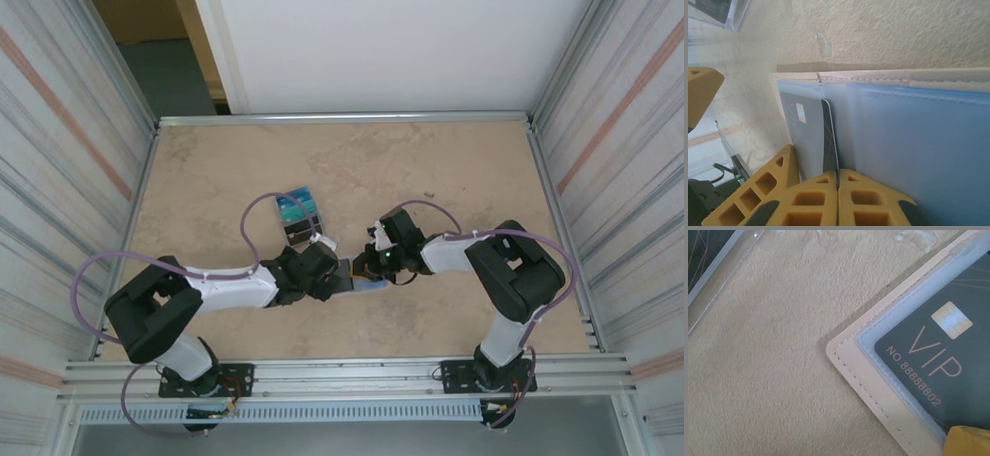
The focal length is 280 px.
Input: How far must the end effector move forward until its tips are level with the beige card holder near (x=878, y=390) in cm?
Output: I'd say 1.8 cm.
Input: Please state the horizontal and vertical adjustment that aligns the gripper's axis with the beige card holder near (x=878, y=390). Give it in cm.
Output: About 2.7 cm to the right and 0.8 cm up.
